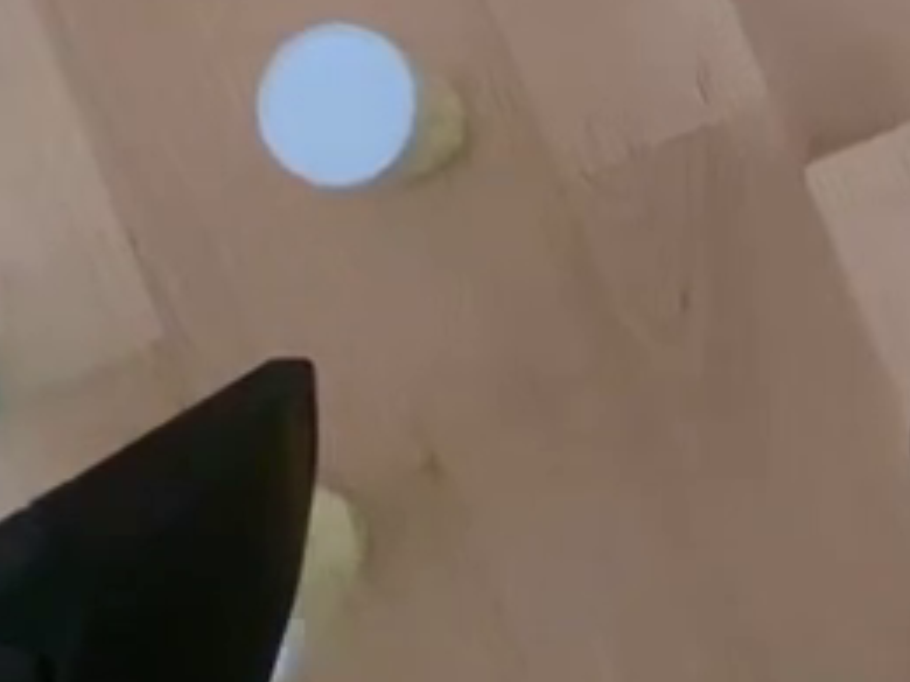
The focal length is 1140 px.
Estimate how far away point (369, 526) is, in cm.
24.7
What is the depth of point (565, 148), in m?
0.240
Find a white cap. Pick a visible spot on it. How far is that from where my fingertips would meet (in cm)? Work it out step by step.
Where the fingertips would meet: pixel (633, 401), depth ≈ 10.9 cm
White cap: pixel (337, 96), depth ≈ 18.3 cm
Ahead = object depth - fingertip depth = 18.3 - 10.9 = 7.4 cm
Right of the fingertips ≈ -4.0 cm
Down from the fingertips ≈ -3.7 cm
Total distance = sqrt(ahead^2 + right^2 + down^2) = sqrt(7.4^2 + (-4.0)^2 + (-3.7)^2) = 9.2 cm
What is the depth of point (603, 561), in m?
0.241
